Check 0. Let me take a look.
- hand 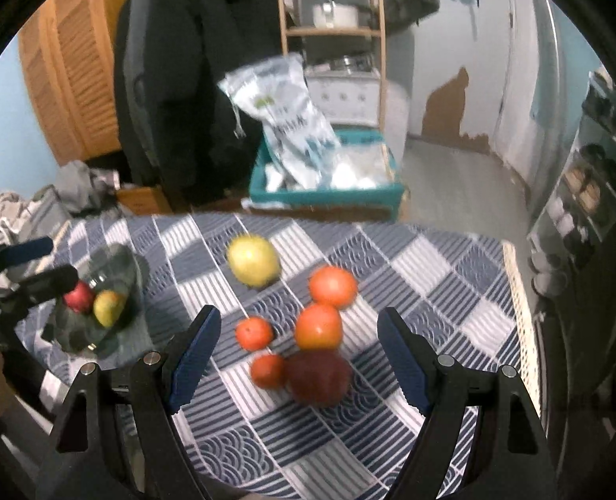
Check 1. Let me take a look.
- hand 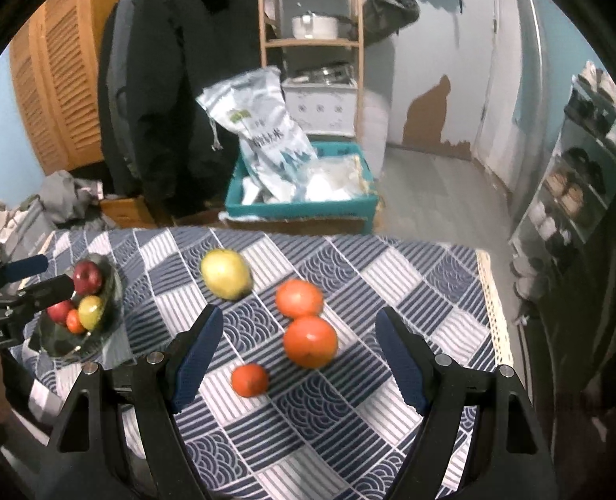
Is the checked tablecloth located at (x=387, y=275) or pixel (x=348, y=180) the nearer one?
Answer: checked tablecloth located at (x=387, y=275)
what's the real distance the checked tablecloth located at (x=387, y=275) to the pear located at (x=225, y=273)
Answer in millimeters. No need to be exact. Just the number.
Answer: 244
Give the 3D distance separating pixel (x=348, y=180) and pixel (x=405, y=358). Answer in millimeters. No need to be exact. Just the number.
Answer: 514
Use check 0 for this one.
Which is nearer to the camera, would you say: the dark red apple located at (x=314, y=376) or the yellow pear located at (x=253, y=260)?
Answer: dark red apple
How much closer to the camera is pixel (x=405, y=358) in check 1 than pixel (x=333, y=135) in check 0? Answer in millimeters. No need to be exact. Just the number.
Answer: 539
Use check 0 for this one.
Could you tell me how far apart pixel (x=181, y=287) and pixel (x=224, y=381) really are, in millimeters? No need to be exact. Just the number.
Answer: 155
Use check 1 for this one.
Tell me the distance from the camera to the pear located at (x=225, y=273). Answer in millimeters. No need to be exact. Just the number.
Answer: 322
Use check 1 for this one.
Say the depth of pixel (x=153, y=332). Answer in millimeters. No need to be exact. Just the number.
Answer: 296
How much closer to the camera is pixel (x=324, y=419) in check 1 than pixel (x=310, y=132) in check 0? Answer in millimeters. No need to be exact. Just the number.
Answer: 337
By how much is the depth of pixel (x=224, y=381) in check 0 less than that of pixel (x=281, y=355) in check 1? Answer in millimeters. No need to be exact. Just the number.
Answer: 40
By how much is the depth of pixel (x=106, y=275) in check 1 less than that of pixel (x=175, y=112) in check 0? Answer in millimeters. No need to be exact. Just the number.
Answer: 88
